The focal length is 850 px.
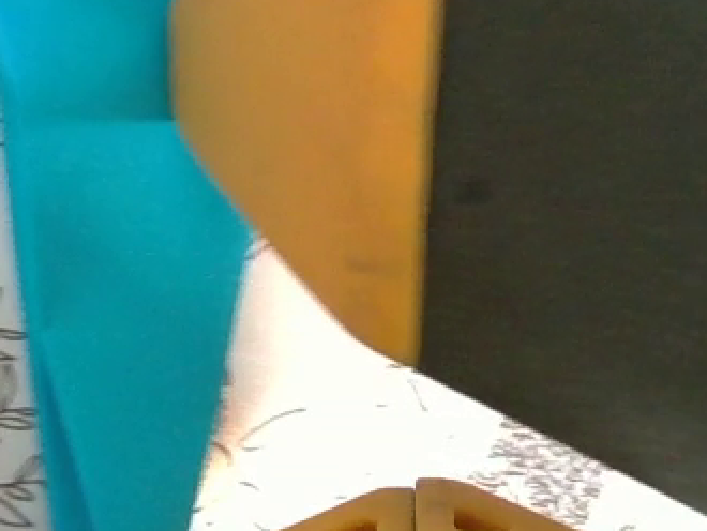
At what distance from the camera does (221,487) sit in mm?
107

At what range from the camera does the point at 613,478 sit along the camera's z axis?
17.8cm

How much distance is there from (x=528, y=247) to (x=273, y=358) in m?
0.055

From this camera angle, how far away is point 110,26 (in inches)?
3.25

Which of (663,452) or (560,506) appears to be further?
(560,506)

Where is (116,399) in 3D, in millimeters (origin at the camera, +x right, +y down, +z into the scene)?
(-25, 14, 93)

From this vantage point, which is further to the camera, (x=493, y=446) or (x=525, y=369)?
(x=493, y=446)

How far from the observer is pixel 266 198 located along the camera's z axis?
0.246 ft

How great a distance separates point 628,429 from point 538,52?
2.8 centimetres

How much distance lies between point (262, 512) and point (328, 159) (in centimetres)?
6.2

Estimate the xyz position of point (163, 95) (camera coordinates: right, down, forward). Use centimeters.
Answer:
(-2.0, -1.8, 8.8)

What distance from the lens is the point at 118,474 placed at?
3.76 inches

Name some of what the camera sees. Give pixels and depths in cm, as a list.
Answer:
- paper (129, 20): 8.4 cm

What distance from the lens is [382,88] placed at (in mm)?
60

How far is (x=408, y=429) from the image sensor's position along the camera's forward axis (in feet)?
0.424

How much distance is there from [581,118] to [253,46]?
30 millimetres

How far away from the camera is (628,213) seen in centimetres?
5.6

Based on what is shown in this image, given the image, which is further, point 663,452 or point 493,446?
point 493,446
